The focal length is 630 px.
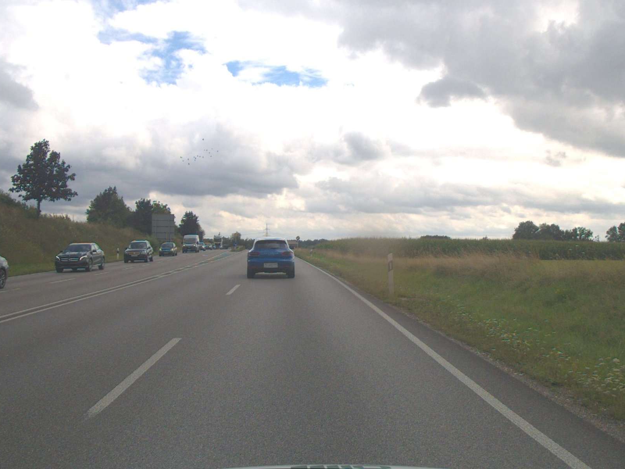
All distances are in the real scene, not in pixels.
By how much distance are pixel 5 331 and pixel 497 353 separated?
26.5 ft

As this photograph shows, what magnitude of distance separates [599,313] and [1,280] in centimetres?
1928

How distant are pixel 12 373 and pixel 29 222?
4943 centimetres

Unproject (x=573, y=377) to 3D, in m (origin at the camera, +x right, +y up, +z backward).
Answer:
(2.79, -1.46, -6.77)

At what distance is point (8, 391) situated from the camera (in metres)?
6.32

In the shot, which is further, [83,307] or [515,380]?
[83,307]

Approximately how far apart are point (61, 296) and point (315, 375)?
13.2 metres

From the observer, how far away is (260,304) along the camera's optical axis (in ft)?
47.5

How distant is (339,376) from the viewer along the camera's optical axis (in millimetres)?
6921

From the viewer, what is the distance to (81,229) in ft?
218

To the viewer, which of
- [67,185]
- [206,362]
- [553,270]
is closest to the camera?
[206,362]

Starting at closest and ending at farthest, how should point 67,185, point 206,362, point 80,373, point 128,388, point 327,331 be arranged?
point 128,388
point 80,373
point 206,362
point 327,331
point 67,185

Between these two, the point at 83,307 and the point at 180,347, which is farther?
the point at 83,307

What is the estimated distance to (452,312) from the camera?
1351cm

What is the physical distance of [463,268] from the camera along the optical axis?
69.7 ft

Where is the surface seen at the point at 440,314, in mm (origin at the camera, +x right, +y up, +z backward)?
(2587, -1535, -12817)

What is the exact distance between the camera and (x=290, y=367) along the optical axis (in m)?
7.32

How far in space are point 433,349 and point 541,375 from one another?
1789mm

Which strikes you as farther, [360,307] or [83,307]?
[83,307]

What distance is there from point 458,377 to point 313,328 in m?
3.95

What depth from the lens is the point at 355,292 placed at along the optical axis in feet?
57.4

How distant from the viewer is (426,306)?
45.3ft

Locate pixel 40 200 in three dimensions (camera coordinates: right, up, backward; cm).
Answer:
(-2443, 294, -5646)
